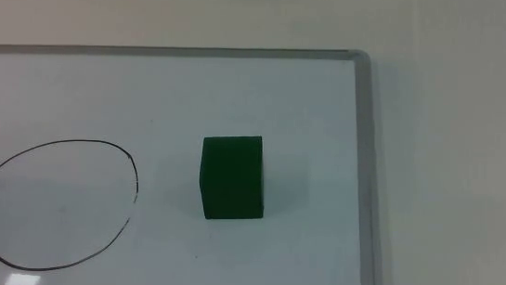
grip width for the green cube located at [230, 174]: 0.048 m.
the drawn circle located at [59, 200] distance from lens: 0.493 m.
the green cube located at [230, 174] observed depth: 0.436 m.
